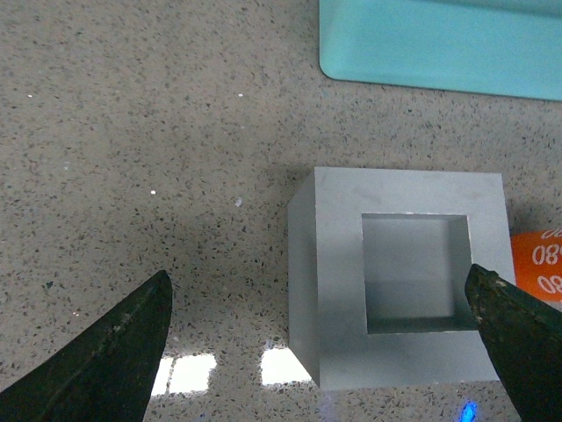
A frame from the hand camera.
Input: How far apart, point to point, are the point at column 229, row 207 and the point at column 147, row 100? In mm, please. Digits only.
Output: 88
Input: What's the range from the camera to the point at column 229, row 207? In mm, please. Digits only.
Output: 220
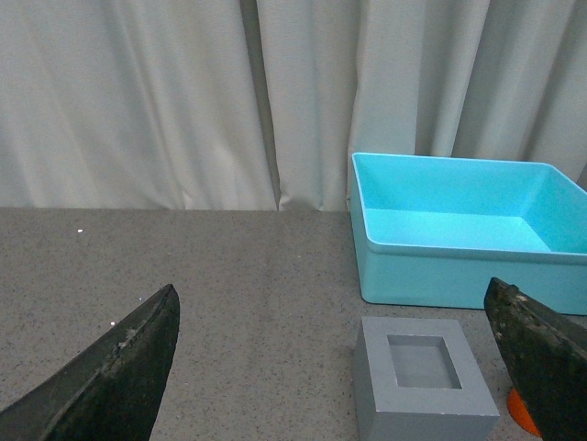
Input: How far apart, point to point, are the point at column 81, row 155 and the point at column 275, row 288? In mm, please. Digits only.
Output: 374
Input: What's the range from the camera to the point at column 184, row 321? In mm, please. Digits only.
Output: 428
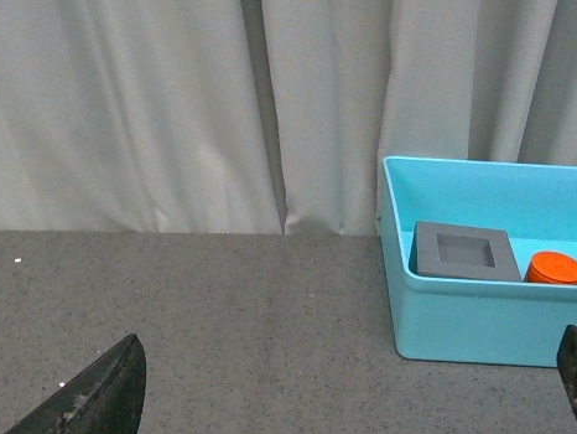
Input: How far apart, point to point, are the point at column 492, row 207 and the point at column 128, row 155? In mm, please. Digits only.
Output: 449
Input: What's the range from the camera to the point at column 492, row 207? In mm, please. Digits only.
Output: 615
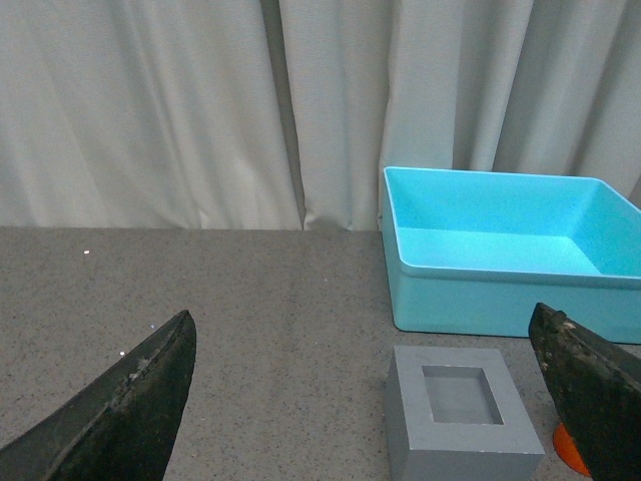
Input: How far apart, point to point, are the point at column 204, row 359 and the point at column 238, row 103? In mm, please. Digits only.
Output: 324
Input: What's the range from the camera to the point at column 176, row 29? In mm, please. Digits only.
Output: 472
